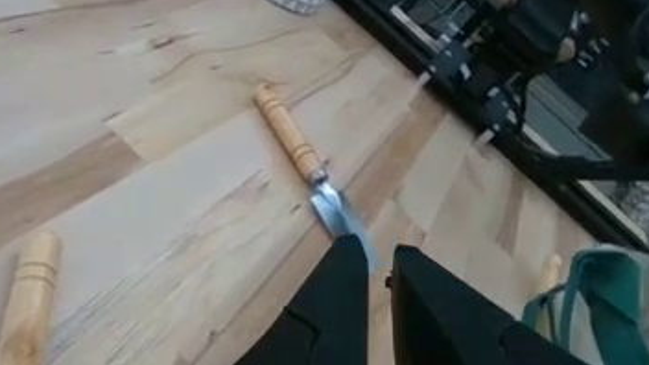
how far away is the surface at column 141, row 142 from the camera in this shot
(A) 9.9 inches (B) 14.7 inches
B
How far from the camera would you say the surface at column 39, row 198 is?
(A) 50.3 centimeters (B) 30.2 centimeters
B
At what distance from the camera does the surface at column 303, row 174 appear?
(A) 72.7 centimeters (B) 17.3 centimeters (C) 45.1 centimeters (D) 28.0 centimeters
C
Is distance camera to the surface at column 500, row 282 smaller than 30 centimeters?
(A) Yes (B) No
B
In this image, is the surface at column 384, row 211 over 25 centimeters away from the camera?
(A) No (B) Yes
B
